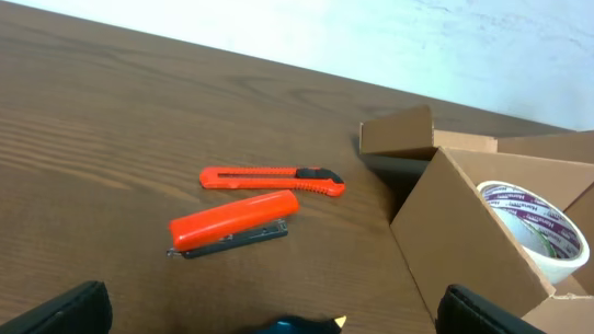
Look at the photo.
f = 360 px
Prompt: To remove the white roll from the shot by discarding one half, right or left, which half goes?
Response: Right

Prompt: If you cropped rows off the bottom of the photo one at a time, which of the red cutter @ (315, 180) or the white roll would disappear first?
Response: The white roll

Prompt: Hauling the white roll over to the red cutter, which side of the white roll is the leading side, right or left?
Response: Left

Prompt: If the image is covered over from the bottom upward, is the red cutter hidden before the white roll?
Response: No

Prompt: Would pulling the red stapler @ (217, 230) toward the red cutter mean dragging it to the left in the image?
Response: No

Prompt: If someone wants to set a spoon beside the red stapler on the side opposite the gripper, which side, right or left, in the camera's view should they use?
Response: Left

